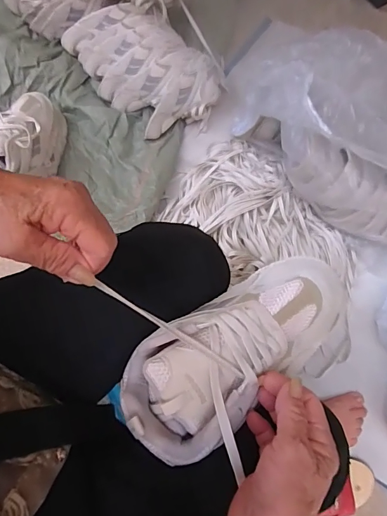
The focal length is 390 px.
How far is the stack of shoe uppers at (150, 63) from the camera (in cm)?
84.7
